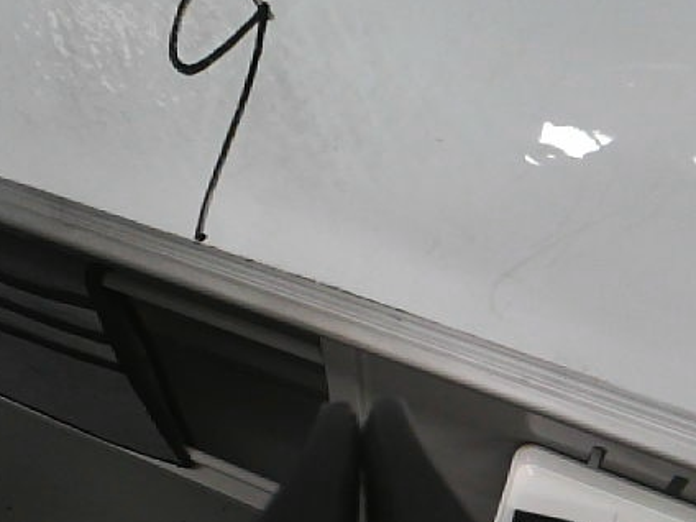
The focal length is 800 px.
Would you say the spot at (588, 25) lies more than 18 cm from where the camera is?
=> yes
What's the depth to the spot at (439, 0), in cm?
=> Maybe 28.4 cm.
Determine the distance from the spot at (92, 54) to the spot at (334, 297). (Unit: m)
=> Looks like 0.145 m.
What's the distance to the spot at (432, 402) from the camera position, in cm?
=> Maybe 43.7 cm.
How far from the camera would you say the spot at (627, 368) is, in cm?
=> Estimated at 28.8 cm.
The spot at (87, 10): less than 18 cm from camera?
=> no
